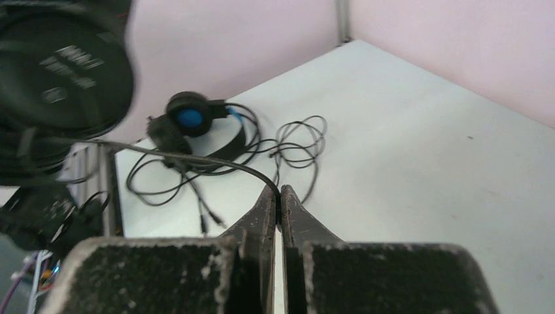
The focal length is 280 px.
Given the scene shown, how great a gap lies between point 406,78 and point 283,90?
0.922 feet

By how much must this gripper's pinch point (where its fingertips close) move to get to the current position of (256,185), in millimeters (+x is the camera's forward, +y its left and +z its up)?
(355, 40, -32)

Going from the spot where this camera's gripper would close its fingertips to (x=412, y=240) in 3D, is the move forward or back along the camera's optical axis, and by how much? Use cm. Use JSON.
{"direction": "forward", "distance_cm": 23.3}

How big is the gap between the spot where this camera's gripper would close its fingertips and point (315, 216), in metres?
0.303

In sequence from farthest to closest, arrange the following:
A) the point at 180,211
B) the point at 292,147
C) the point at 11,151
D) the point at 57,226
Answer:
the point at 292,147 → the point at 180,211 → the point at 57,226 → the point at 11,151

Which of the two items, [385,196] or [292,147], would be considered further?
[292,147]

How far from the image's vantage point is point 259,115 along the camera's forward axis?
0.641 metres

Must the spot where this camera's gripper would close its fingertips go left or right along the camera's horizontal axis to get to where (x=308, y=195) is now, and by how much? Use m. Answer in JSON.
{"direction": "right", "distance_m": 0.048}

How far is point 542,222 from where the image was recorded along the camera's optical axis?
14.25 inches

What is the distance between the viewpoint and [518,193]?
394 millimetres

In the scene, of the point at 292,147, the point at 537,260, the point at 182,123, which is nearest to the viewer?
the point at 537,260

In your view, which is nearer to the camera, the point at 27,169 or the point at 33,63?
the point at 33,63

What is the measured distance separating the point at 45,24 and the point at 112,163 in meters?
0.572

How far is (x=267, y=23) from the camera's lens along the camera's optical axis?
0.721 m

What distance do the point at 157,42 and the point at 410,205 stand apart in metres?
0.614

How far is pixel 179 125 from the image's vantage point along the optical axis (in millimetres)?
603

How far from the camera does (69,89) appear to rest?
150 mm

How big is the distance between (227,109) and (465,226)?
0.477 meters

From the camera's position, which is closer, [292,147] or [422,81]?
[292,147]

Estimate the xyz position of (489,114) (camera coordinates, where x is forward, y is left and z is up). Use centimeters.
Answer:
(50.3, -37.8, 7.8)

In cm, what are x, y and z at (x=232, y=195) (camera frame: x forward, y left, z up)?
(49.9, 8.5, -6.8)

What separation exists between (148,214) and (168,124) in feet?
0.558

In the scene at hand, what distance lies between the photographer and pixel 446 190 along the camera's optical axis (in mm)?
422

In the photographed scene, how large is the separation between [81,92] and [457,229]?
0.437 m

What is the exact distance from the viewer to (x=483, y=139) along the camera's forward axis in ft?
1.536

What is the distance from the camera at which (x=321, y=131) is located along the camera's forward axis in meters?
0.563

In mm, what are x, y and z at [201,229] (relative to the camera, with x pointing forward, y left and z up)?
(465, 130, -119)
